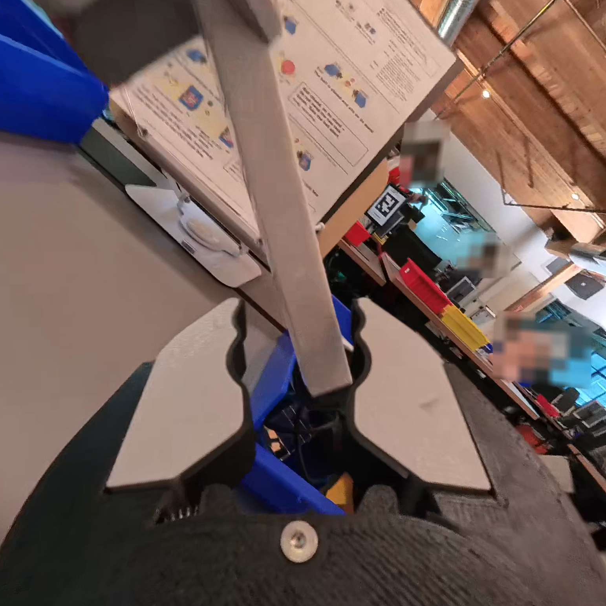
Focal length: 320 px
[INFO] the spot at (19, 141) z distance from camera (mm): 390
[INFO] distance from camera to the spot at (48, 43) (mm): 454
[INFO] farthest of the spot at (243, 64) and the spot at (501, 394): spot at (501, 394)
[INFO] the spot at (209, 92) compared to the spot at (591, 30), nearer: spot at (209, 92)
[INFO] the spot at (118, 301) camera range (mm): 314
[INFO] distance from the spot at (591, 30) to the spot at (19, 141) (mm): 4878
